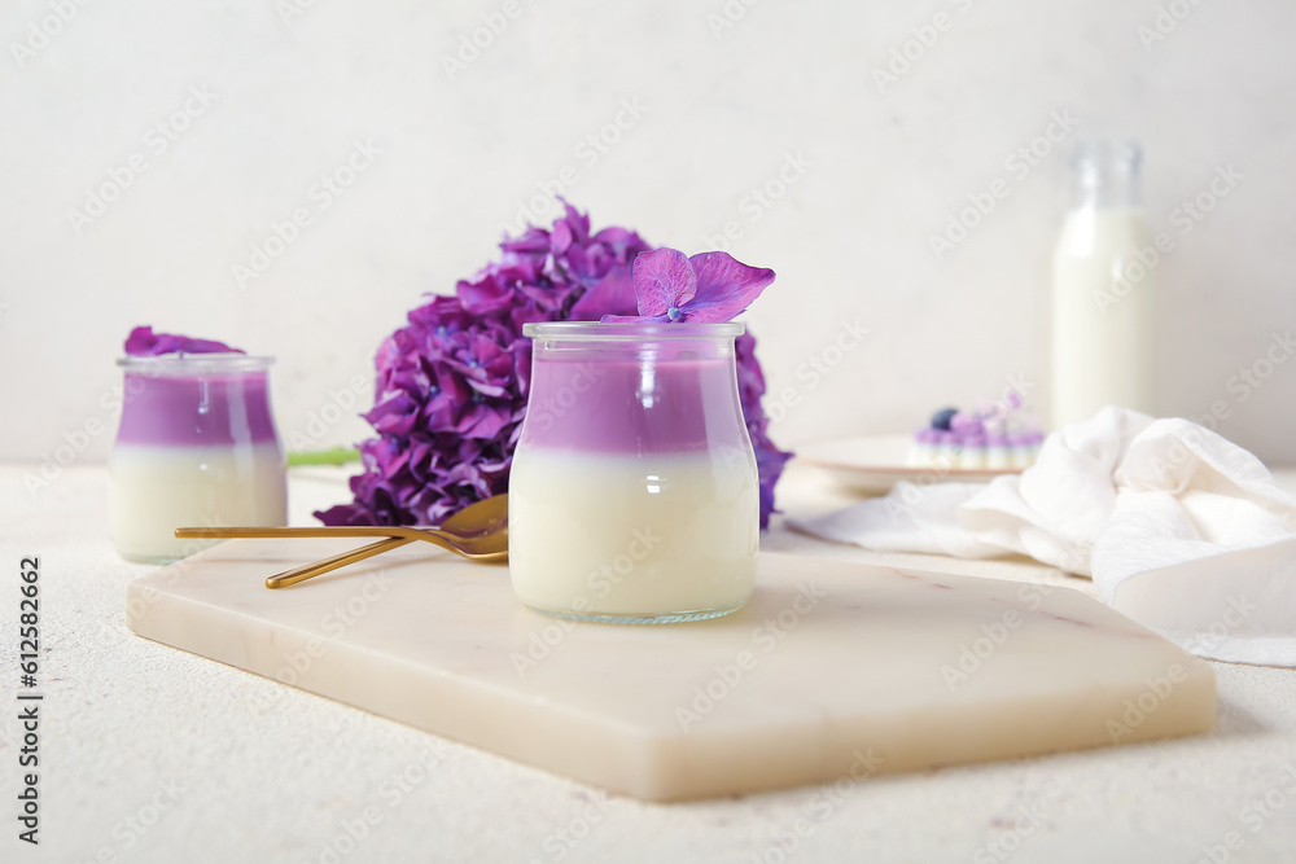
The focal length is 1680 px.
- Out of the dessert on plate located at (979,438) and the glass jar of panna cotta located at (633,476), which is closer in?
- The glass jar of panna cotta
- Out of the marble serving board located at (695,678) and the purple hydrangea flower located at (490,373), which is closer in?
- The marble serving board
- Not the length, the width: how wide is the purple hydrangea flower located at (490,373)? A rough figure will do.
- Around 0.14 m
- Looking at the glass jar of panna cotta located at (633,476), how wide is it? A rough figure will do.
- Around 0.07 m
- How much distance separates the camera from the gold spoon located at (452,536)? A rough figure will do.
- Around 0.56 m
